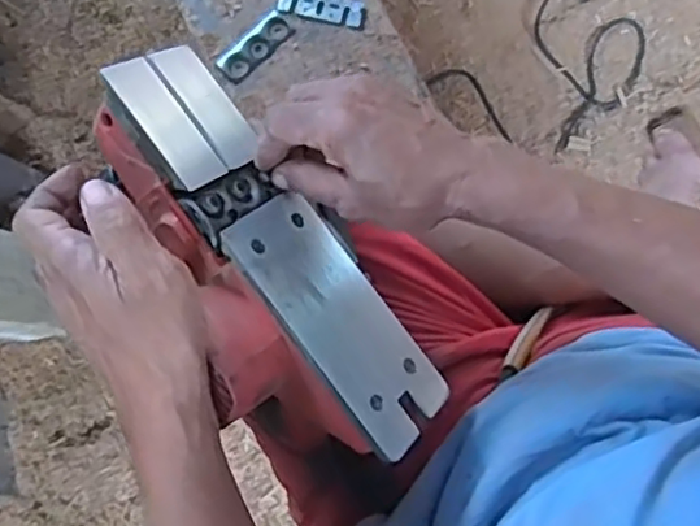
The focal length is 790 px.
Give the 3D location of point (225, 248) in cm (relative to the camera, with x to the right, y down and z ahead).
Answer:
(-7.3, -1.0, 45.8)

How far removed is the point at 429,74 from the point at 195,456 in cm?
109.4

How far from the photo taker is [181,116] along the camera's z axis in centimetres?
47.7

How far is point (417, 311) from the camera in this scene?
1.910 feet

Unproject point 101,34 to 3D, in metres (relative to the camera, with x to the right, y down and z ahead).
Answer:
(-0.395, -0.366, 1.216)

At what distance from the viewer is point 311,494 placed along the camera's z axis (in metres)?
0.560

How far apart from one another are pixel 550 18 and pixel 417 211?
1.056 meters

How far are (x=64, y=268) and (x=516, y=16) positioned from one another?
3.778ft

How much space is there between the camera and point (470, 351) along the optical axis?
0.592 meters

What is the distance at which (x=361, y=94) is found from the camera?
0.443m

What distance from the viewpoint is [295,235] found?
492 millimetres

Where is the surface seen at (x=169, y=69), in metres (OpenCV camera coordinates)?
(-0.114, -0.123, 0.485)

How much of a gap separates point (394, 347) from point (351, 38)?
350mm

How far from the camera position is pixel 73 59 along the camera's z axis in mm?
1219

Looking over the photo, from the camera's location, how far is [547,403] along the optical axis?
511mm

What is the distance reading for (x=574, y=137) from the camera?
133.5 cm
